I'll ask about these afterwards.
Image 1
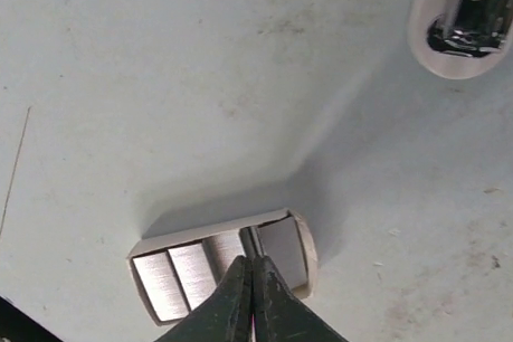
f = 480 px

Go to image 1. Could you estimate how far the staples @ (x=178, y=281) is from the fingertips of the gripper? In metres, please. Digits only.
0.027
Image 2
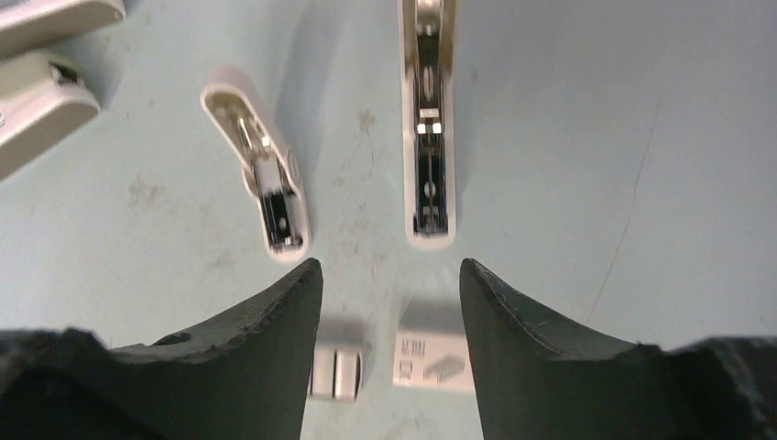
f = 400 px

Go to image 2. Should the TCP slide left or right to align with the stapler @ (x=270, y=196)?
left
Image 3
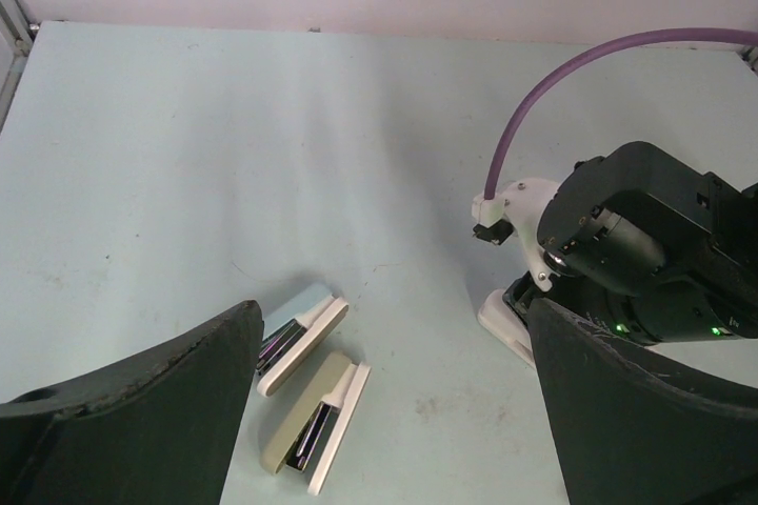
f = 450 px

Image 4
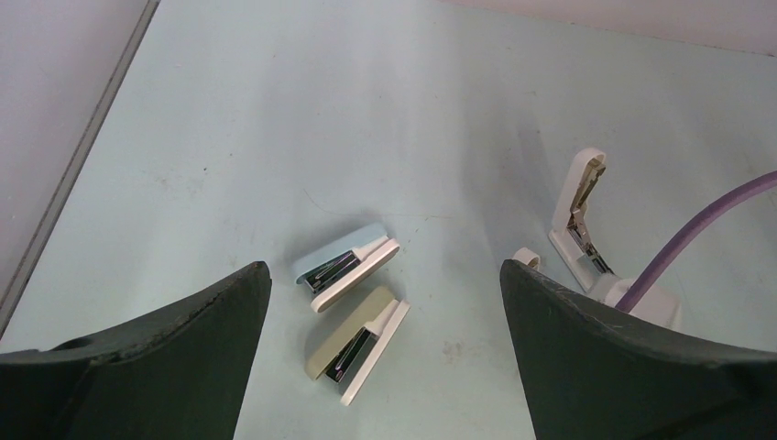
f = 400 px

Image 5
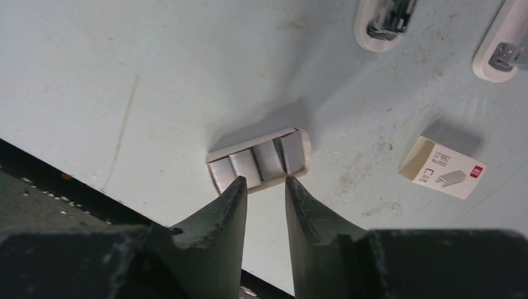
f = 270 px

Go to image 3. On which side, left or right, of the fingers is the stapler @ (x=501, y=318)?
right
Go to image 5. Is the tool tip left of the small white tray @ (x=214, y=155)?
No
